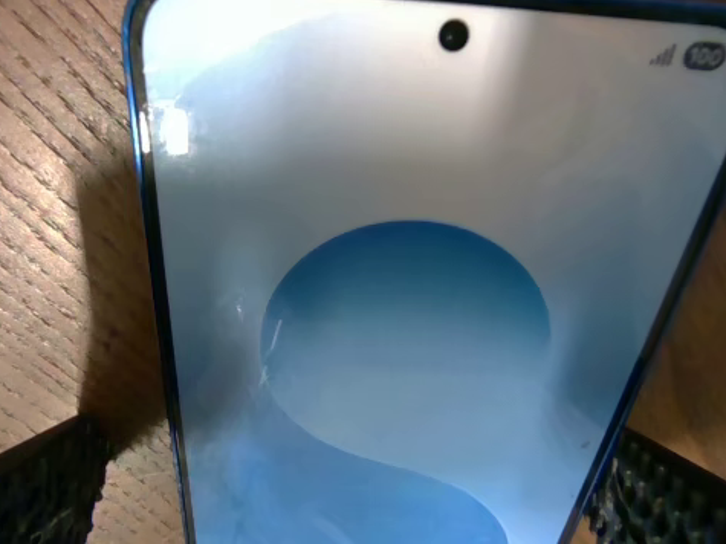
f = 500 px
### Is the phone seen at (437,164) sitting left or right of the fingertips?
From what I can see, right.

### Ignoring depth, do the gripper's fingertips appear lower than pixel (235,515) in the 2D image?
No.

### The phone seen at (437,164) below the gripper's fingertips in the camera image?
No.

